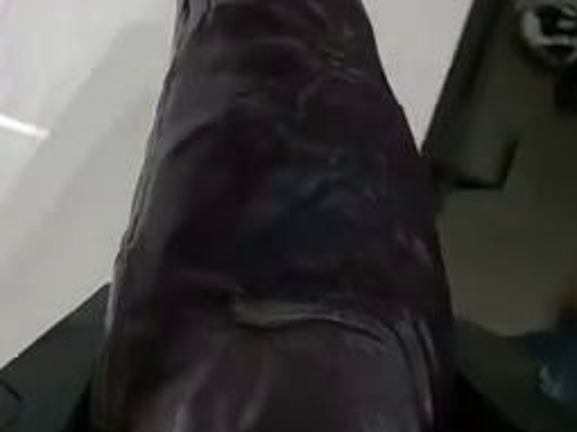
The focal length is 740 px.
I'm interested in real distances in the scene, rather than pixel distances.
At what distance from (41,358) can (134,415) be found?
0.02 m

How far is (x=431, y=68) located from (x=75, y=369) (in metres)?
0.30

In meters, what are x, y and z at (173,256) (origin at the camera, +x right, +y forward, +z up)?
(-0.011, 0.067, -0.004)

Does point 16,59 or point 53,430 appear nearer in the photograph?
point 53,430

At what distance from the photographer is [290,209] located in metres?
0.07

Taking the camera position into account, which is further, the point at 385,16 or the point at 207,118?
the point at 385,16

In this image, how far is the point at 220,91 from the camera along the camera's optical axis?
0.08 meters

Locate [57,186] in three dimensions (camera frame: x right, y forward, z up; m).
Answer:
(-0.103, 0.315, 0.013)

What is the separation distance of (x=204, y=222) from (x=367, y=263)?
0.01m

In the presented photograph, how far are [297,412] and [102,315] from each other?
34 millimetres

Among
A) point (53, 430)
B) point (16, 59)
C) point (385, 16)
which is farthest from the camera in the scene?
point (385, 16)

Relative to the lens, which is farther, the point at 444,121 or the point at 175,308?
the point at 444,121

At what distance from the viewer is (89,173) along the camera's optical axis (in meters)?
0.32

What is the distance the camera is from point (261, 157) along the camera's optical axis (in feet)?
0.24

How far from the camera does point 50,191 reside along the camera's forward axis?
314 mm

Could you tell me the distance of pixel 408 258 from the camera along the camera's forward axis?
7.3cm

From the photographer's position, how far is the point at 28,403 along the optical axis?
6.4 centimetres

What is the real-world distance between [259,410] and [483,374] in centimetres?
2.7

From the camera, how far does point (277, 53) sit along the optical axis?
3.24 inches

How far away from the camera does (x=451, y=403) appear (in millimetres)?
73

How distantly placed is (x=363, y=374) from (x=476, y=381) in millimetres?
17

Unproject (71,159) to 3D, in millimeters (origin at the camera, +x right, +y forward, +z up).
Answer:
(-97, 316, 25)

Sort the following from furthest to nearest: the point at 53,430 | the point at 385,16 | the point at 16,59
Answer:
the point at 385,16 > the point at 16,59 > the point at 53,430
